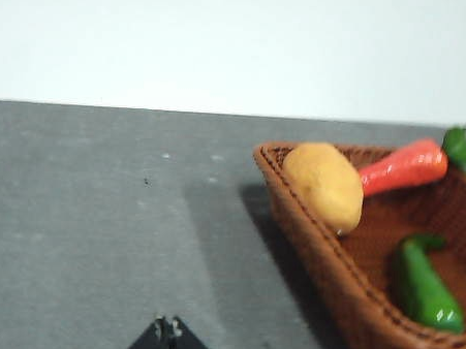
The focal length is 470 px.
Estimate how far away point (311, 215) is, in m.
0.333
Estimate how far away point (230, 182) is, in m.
0.524
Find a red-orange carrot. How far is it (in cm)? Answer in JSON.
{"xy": [401, 167], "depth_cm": 43.8}
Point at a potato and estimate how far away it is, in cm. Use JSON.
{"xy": [325, 185], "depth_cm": 38.0}
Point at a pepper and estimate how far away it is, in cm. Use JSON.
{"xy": [425, 285], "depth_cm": 31.1}
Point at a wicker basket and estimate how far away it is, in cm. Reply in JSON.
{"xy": [367, 320], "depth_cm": 24.8}
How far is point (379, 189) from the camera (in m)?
0.445
